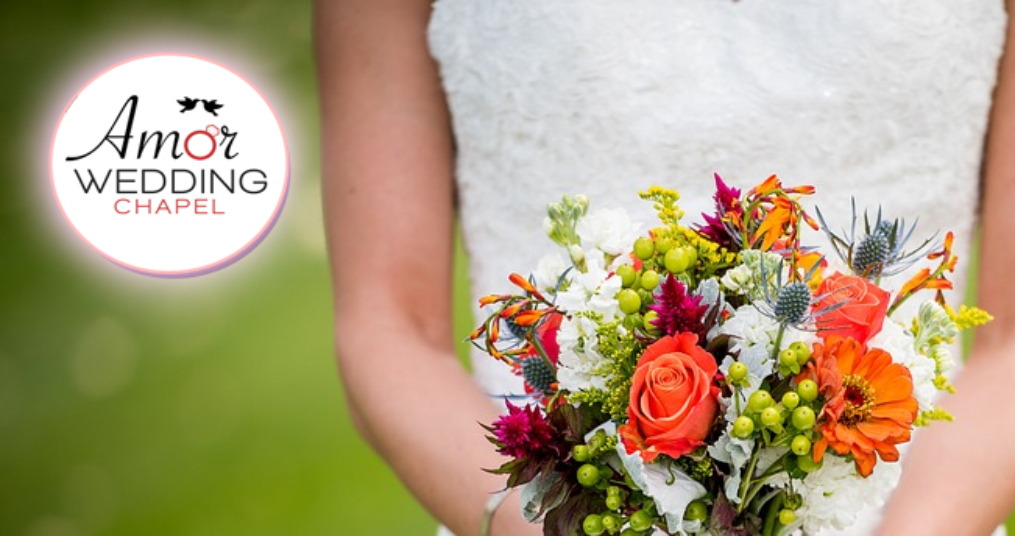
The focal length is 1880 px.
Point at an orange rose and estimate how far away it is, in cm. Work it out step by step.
Location: (671, 399)
Edges: (650, 460), (691, 334)
Apparent size = √((691 - 650)² + (460 - 334)²) = 133 px
Physical size ≈ 6.5 cm
Distance from the camera = focal length · physical size / apparent size = 1880 · 6.5 / 133 = 91.9 cm
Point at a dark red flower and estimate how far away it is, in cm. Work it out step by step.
Location: (722, 211)
Edges: (716, 242), (727, 186)
Apparent size = √((727 - 716)² + (242 - 186)²) = 57 px
Physical size ≈ 3.0 cm
Distance from the camera = focal length · physical size / apparent size = 1880 · 3.0 / 57 = 98.9 cm
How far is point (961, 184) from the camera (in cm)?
132.1
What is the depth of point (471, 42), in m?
1.352
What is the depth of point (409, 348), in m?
1.342
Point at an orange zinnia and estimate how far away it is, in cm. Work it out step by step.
Location: (861, 402)
Edges: (841, 340), (883, 460)
Apparent size = √((883 - 841)² + (460 - 340)²) = 127 px
Physical size ≈ 6.2 cm
Distance from the camera = focal length · physical size / apparent size = 1880 · 6.2 / 127 = 91.8 cm
